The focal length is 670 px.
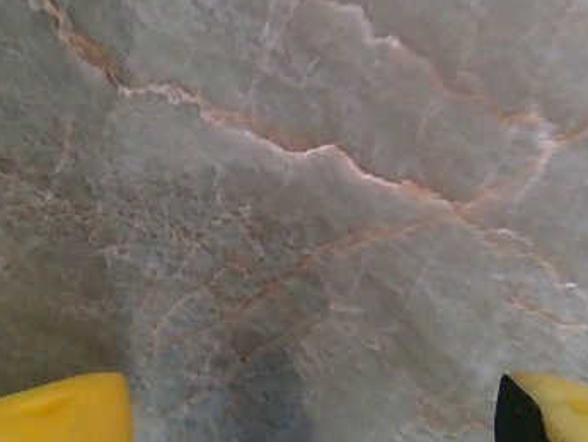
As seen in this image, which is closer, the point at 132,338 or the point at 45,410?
the point at 45,410

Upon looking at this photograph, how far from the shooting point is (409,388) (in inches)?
4.91

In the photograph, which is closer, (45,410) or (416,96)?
(45,410)

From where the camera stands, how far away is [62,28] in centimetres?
8.8

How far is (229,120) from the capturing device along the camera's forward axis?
0.100m

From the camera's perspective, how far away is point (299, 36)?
101 mm

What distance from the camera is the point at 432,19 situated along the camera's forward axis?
10.8 cm

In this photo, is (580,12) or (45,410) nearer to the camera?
(45,410)

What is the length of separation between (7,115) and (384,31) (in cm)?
5.8

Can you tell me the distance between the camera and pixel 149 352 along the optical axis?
10.4 cm

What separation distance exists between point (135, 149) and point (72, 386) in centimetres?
3.3

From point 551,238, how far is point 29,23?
0.326 feet

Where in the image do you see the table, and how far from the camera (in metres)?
(324, 57), 0.103 metres

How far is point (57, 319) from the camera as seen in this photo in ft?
0.321

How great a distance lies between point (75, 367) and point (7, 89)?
41 mm

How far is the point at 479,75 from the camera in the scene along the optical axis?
0.115m

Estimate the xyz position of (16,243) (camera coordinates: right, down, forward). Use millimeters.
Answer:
(-38, 3, 93)

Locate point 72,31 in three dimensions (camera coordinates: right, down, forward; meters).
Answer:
(-0.030, -0.026, 0.089)
